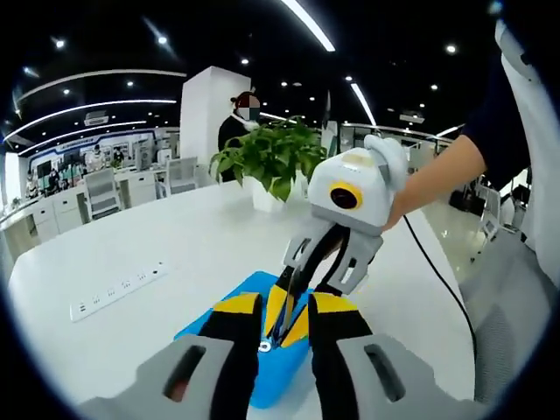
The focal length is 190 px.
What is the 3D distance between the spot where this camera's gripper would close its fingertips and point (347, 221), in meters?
0.086

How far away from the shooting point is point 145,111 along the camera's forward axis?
365.0 cm

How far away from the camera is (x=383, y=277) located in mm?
312

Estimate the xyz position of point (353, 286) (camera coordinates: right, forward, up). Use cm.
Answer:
(5.9, 13.7, -6.4)

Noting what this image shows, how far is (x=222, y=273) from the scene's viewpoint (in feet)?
1.074

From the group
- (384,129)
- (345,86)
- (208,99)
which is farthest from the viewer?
(384,129)

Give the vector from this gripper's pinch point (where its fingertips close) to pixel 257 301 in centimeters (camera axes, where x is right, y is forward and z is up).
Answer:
(-1.8, -2.0, 0.7)

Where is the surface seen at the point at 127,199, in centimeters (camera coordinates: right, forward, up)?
(-206.8, 179.1, 15.1)

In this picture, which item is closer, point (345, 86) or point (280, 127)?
point (280, 127)

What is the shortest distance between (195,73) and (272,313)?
4.185 m

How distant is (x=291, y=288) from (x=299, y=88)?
478.2cm

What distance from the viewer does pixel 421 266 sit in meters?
0.328

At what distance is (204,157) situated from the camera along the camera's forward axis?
111.28 inches

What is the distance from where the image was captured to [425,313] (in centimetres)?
20.3

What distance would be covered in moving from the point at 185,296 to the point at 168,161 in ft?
7.706

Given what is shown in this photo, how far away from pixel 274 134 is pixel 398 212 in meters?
0.494

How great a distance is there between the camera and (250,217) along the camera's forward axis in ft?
1.999

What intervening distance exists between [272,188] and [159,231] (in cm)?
38.4

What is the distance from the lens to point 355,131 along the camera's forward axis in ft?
16.572

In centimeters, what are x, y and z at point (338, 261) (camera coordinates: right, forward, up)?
(4.9, 15.7, -4.6)

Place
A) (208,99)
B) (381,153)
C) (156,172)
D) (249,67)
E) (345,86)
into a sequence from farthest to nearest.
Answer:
(345,86) > (249,67) > (208,99) > (156,172) > (381,153)

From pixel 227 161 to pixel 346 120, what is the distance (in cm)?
564.2

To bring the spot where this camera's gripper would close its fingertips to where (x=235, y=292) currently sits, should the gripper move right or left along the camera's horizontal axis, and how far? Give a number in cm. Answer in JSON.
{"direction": "left", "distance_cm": 6.6}

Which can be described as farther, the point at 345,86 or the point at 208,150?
the point at 345,86

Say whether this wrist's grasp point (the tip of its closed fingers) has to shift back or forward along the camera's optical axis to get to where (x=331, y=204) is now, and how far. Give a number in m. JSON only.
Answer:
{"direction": "forward", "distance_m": 0.037}

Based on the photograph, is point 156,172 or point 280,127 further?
point 156,172

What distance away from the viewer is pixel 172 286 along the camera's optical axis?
271 millimetres
